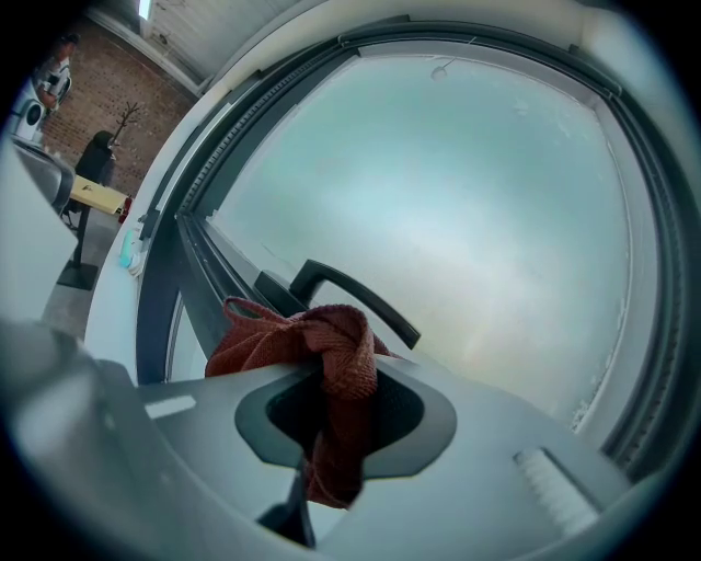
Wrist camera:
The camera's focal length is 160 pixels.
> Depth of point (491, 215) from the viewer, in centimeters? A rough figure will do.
14 cm.
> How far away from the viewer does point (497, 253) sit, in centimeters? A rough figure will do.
13 cm.
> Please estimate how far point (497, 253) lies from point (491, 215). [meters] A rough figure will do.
0.04 m.
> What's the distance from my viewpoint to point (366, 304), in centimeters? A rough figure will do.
12 cm.
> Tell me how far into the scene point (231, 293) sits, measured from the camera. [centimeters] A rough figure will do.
15 cm.
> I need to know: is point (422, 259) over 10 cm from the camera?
Yes.
